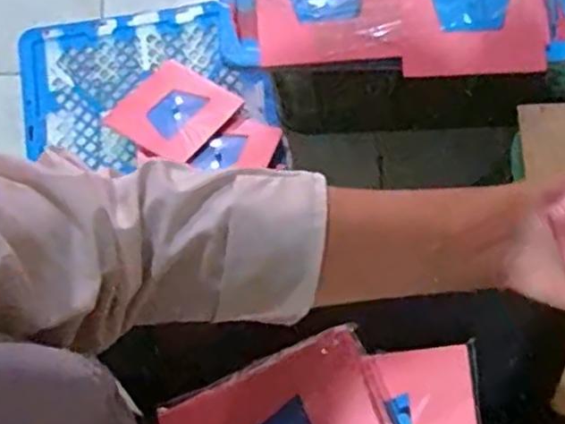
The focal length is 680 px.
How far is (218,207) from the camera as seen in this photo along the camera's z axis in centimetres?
36.3

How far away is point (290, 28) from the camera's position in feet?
2.21

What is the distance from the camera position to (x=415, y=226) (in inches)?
14.41

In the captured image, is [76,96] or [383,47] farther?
[76,96]

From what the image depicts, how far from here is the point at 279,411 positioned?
0.44m

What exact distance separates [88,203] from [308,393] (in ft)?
0.63

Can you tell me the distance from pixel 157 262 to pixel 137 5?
81.1 centimetres

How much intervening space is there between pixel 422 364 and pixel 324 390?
6.4cm

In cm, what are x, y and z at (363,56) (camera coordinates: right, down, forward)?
(8.1, -15.2, 66.0)

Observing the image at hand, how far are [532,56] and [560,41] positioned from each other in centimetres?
4.3

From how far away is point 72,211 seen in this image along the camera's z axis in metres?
0.33

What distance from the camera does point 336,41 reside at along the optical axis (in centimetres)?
65.8

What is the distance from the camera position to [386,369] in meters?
0.44

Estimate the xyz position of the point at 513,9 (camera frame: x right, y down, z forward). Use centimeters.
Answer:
(22.5, -19.8, 63.4)

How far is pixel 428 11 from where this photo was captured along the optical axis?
25.24 inches

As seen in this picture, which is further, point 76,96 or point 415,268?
point 76,96

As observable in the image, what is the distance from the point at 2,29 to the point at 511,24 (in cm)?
83.8

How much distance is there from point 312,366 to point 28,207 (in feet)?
0.68

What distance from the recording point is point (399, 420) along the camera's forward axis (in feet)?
1.41

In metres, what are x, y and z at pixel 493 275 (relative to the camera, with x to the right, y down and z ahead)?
(0.117, 0.035, 0.364)

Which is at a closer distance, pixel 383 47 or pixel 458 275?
pixel 458 275

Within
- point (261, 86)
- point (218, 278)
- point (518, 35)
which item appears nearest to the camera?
point (218, 278)

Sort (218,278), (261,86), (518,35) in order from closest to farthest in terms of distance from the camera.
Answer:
(218,278) → (518,35) → (261,86)
